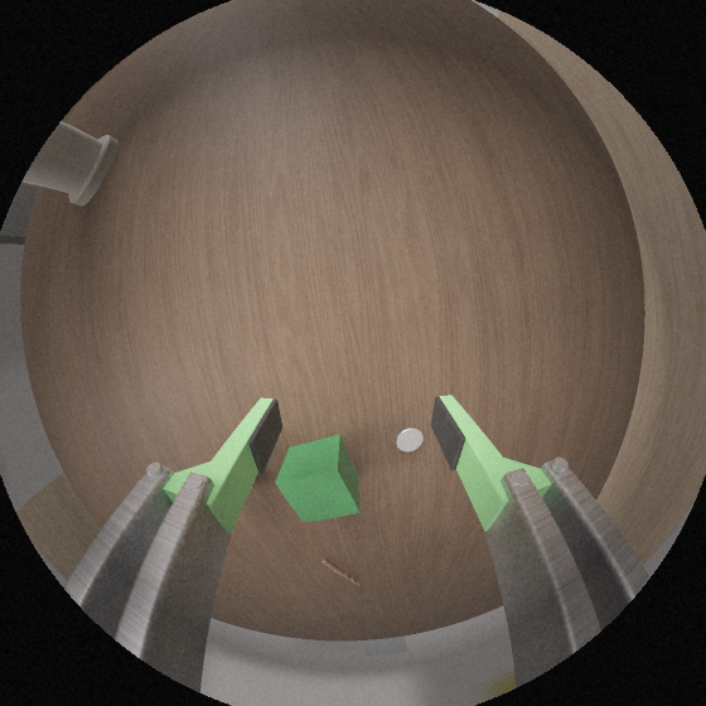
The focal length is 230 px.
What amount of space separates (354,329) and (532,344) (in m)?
0.127

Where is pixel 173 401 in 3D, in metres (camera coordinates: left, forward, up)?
(0.134, 0.134, -0.036)

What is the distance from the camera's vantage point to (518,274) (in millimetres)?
121

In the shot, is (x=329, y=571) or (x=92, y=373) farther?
(x=329, y=571)

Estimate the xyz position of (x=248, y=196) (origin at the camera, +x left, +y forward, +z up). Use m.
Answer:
(0.064, 0.110, 0.096)

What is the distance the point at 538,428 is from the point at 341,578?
0.868ft

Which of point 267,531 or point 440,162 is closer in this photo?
point 440,162

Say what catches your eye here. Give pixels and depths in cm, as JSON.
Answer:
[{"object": "cube", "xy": [320, 480], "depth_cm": 10.5}, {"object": "coin", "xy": [409, 439], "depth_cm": 13.9}]

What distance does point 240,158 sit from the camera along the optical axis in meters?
0.103

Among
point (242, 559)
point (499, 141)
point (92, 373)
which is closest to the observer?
point (499, 141)

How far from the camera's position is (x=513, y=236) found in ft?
0.381

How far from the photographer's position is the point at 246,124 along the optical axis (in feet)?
0.316

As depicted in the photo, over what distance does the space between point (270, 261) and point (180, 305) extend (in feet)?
0.229

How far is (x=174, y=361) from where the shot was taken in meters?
0.128

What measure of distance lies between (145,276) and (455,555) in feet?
1.316

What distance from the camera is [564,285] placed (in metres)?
0.122

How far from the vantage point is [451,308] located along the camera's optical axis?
0.411 ft

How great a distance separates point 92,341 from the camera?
0.403ft
